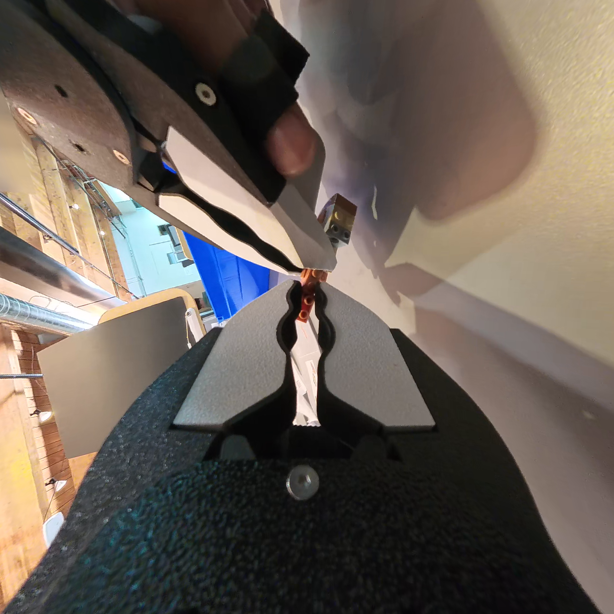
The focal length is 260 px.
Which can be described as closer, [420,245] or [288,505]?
[288,505]

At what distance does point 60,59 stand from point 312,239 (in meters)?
0.094

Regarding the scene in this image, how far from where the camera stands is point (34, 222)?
3.731 metres

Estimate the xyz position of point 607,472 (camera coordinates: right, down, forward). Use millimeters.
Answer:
(95, 52, 82)

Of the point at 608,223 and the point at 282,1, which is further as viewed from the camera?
the point at 282,1

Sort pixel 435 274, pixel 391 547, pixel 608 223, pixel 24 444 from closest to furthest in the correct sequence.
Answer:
pixel 391 547, pixel 608 223, pixel 435 274, pixel 24 444

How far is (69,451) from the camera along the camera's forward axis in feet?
2.111

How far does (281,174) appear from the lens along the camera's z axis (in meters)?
0.103

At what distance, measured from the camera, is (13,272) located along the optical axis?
2789 millimetres

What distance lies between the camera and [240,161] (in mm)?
87

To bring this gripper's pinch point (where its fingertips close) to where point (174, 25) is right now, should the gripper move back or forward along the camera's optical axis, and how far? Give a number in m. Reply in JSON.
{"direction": "back", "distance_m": 0.063}

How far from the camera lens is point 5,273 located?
273.3 centimetres

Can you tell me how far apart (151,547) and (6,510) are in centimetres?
411.9

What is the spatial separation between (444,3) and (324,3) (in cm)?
8.1

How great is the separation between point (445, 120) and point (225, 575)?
13.6cm

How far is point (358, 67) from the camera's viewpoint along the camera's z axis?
0.122 m

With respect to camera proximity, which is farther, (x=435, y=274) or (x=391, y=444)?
(x=435, y=274)

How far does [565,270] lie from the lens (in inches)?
2.98

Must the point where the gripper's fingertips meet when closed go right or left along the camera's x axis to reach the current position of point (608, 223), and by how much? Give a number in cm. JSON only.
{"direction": "right", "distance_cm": 7.7}

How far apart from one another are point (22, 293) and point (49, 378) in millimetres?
3462

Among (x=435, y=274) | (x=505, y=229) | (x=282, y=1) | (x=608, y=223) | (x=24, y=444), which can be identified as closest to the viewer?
(x=608, y=223)

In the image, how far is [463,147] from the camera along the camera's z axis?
90 mm

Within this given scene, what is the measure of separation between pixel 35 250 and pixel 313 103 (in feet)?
12.941

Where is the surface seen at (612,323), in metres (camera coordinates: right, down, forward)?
(0.083, 0.004, 0.070)

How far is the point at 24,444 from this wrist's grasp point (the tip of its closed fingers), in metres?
3.986

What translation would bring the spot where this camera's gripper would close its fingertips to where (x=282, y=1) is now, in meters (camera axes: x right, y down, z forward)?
(-0.015, -0.180, 0.018)

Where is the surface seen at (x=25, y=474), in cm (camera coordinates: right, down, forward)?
(-275.7, 163.9, 252.3)
